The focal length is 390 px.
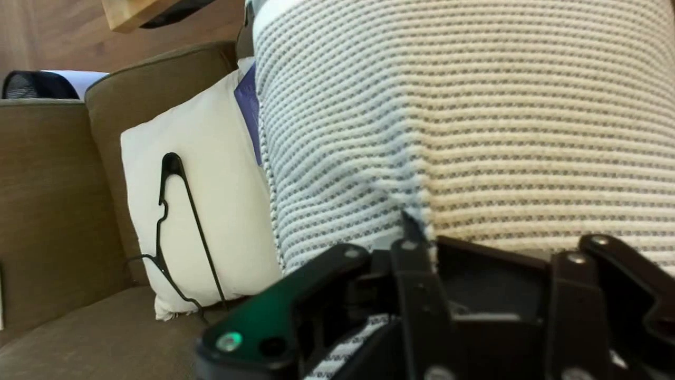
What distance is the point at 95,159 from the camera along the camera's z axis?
1152 millimetres

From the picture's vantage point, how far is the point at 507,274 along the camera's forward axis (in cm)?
10.1

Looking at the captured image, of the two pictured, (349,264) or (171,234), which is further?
(171,234)

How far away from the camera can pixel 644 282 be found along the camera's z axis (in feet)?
0.339

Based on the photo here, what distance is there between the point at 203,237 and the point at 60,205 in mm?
608

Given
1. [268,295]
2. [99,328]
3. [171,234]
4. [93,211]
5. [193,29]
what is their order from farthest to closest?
[193,29]
[93,211]
[99,328]
[171,234]
[268,295]

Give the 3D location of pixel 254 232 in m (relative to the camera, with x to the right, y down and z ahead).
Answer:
(-0.160, 0.076, 0.727)

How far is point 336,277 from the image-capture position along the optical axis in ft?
0.357

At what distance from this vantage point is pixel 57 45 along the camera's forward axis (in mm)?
2008

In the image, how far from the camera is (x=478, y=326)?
0.090 m

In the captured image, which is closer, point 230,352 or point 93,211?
point 230,352

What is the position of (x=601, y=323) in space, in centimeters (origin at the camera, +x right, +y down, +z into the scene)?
(5.4, 2.7, 8.0)

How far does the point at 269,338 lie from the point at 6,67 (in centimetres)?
300.9

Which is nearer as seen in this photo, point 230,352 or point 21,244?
point 230,352

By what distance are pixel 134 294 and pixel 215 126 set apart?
0.635m

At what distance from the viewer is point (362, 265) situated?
117 millimetres

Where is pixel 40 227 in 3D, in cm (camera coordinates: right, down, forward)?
(-81.0, 9.6, 104.8)

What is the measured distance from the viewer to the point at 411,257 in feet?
0.379

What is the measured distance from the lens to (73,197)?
1107 mm

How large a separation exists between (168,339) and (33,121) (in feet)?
2.395

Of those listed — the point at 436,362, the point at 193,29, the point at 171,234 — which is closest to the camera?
the point at 436,362

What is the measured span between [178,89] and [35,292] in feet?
2.198

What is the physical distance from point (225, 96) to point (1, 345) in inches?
34.79
